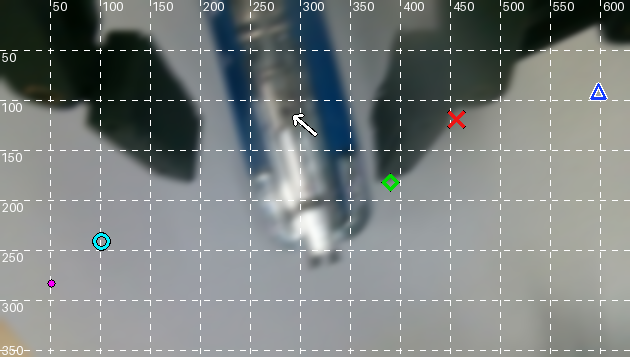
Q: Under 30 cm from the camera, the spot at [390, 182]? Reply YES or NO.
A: YES.
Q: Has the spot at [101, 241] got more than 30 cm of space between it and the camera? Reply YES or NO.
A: NO.
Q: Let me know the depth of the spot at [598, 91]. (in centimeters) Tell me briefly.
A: Around 17 cm.
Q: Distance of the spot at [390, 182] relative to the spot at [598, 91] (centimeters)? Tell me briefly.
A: Estimated: 12 cm.
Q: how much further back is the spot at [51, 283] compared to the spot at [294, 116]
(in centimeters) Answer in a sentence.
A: It's 6 cm deeper.
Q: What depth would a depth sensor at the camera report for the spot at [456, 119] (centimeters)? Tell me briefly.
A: 17 cm from the camera.
